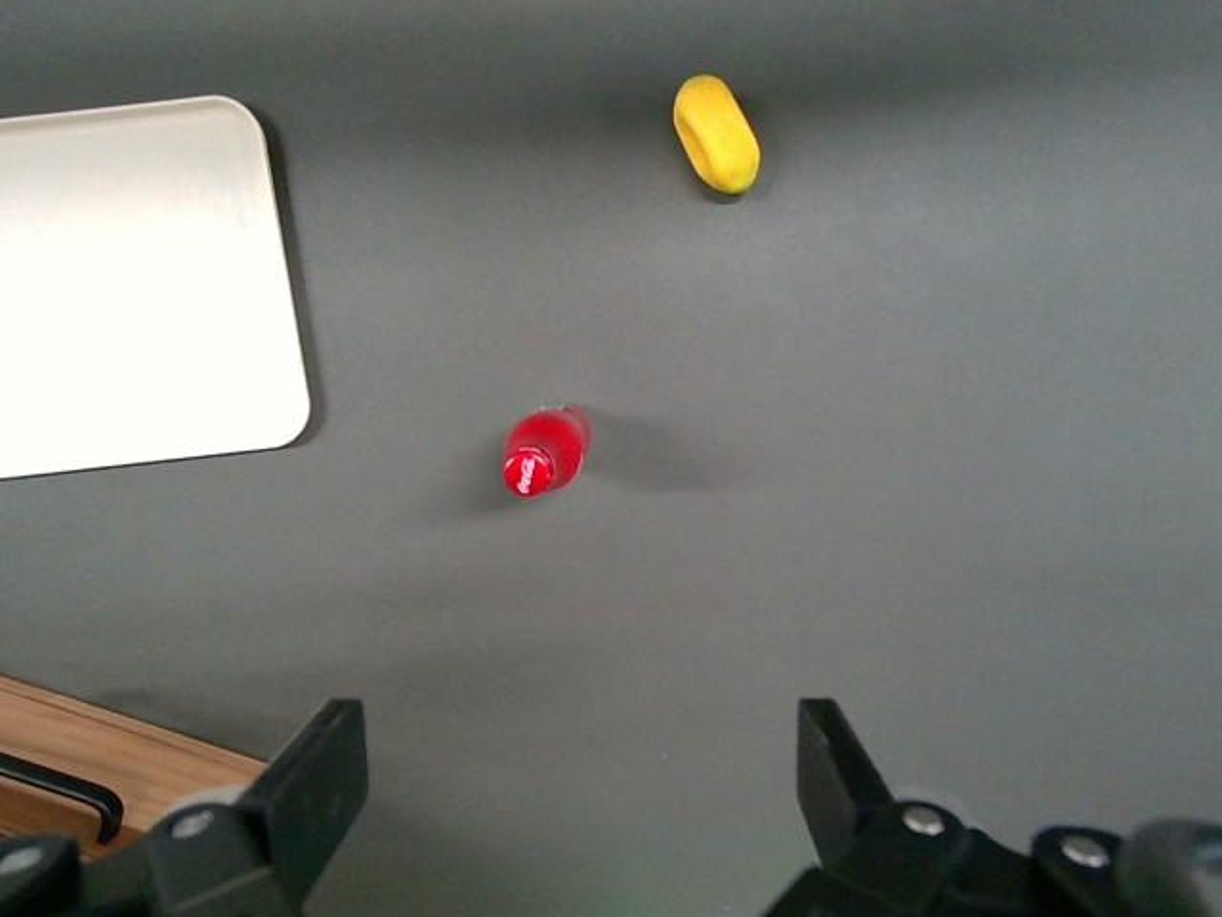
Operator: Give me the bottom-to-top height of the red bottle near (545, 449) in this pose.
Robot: Around 17.9 centimetres
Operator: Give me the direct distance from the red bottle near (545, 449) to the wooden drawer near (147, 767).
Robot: Around 45.7 centimetres
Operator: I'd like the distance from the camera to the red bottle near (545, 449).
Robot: Around 44.6 centimetres
